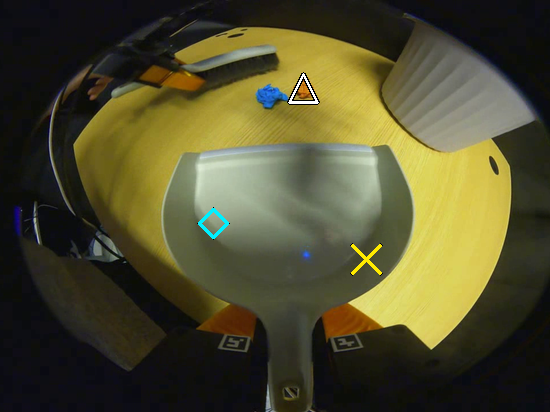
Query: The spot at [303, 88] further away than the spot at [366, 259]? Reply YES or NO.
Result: YES.
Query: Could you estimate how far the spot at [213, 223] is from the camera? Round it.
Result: The depth is 7 inches.
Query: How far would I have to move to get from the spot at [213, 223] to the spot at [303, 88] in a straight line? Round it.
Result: 10 inches or so.
